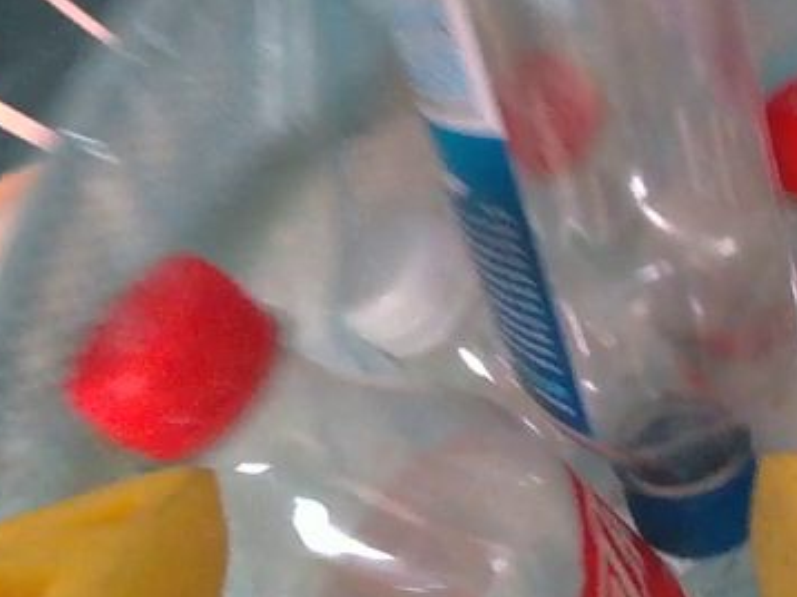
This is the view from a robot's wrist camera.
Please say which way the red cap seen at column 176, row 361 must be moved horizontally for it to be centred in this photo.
right
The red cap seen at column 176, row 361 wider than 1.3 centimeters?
Yes.
